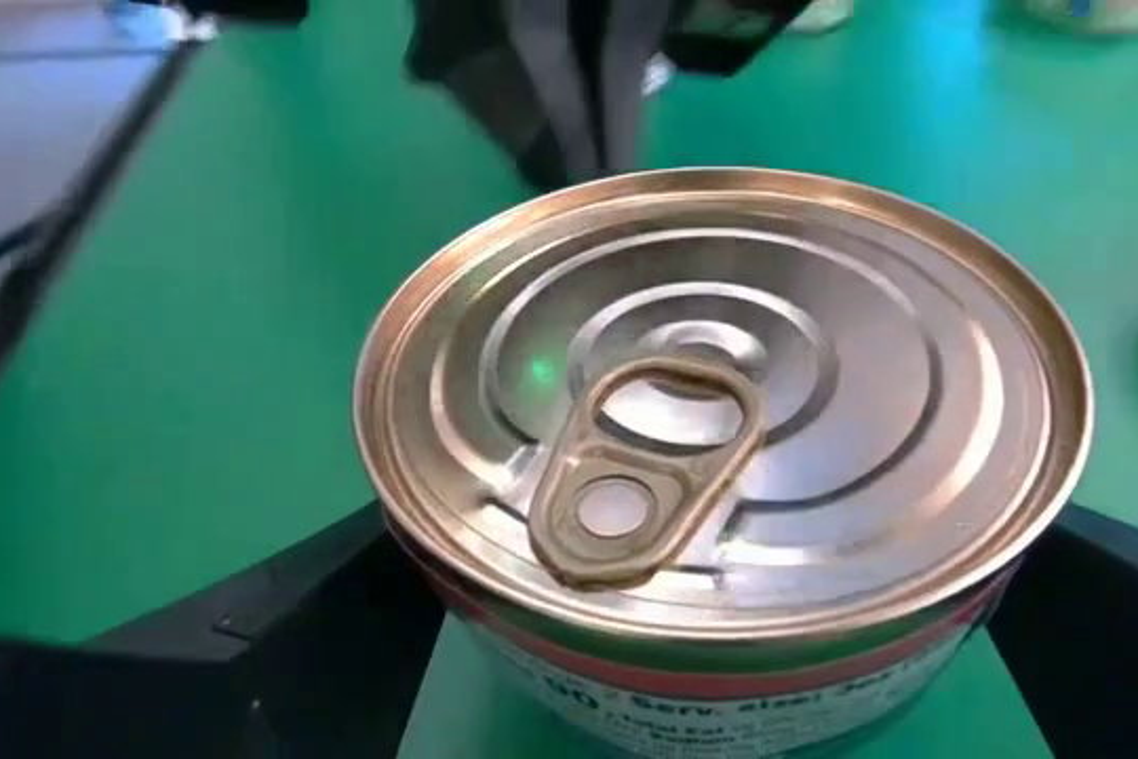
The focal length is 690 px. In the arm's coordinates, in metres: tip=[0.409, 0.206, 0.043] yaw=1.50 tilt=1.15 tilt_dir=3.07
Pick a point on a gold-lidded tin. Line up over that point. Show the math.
Gold-lidded tin: at (723, 424)
Going straight down, the gripper lands at: (711, 497)
Error right in the image ≈ -0.001 m
Error up in the image ≈ -0.010 m (measured in the arm's xy plane; from this camera angle, the point appears above the landing spot)
Image right, in the arm's axes = (cos(yaw), sin(yaw)) = (cos(1.50), sin(1.50)) = (0.071, 0.997)
Image up, in the arm's axes = (-sin(yaw), cos(yaw)) = (-0.997, 0.071)
Move = error right × image right + error up × image up = -0.001 × (0.071, 0.997) + (-0.010) × (-0.997, 0.071) = (0.010, -0.002) m
New position = tip + move = (0.409, 0.206) + (0.010, -0.002) = (0.419, 0.204) m
Distance to move = √(0.010² + (-0.002)²) = 0.010 m
Lined up to begin with (within 0.02 m)? 0.010 < 0.02, so yes
